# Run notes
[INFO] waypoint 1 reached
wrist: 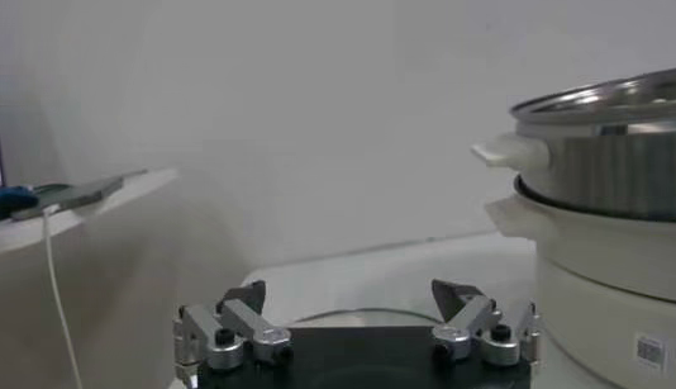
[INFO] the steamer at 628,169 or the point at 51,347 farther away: point at 51,347
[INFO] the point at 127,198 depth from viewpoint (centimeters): 50.1
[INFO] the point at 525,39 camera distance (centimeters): 63.1
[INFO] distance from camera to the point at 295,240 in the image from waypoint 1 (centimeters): 74.3
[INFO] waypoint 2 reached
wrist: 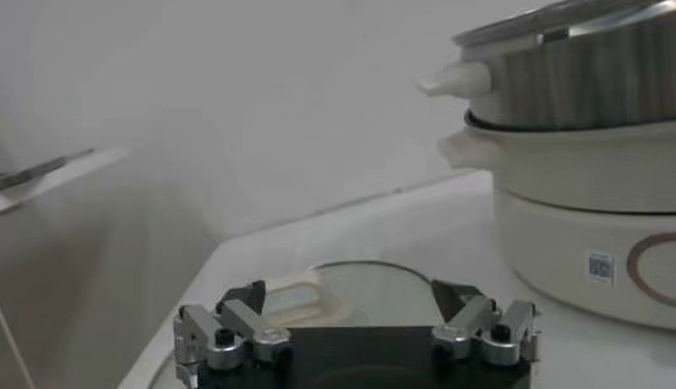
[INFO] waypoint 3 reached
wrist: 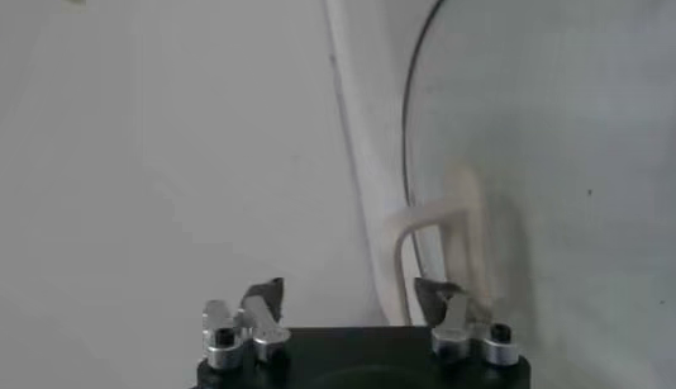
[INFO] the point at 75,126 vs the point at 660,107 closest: point at 660,107
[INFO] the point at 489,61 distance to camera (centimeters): 19.9
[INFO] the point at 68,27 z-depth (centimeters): 44.3
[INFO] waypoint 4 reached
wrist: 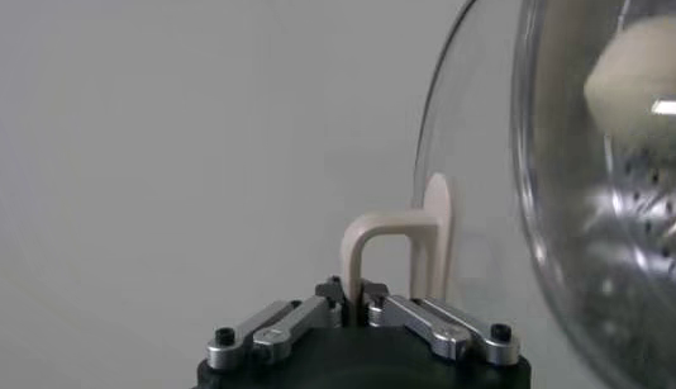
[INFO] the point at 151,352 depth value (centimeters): 61.2
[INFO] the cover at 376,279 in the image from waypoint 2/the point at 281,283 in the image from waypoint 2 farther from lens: cover at 376,279 in the image from waypoint 2
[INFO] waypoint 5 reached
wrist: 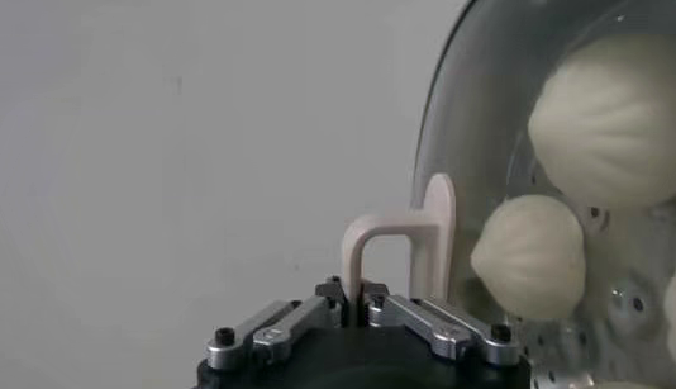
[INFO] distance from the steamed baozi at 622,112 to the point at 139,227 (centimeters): 49.9
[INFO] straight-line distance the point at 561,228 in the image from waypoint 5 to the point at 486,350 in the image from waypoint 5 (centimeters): 11.2
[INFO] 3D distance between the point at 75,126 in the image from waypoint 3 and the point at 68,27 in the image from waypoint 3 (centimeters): 10.7
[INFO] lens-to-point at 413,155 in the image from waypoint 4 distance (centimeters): 53.5
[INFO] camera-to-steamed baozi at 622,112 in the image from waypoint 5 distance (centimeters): 16.0
